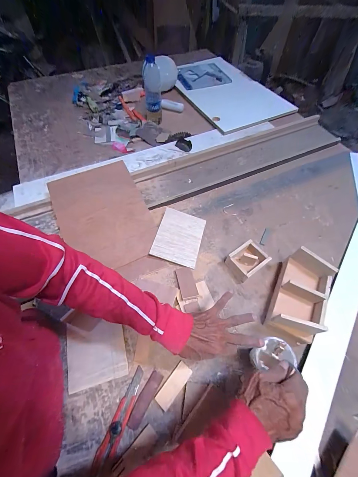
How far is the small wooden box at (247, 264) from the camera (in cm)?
55.4
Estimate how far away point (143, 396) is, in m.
0.415
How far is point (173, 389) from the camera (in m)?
0.422
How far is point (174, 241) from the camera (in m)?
0.601
